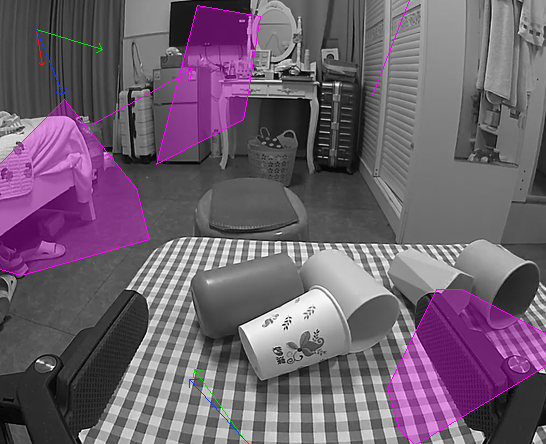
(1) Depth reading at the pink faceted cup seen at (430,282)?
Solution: 12.4in
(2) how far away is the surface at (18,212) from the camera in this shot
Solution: 41.7in
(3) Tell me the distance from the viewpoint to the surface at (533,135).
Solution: 47.8in
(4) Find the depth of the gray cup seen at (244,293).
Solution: 11.9in
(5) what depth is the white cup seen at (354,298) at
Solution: 11.1in
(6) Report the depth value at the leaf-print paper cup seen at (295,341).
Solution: 10.1in
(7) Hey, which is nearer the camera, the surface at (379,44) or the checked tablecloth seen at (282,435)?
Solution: The checked tablecloth seen at (282,435)
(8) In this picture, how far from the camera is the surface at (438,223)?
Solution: 56.9in
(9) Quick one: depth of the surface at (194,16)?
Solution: 95.3in
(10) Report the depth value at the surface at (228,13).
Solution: 94.5in
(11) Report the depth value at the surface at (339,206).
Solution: 76.3in
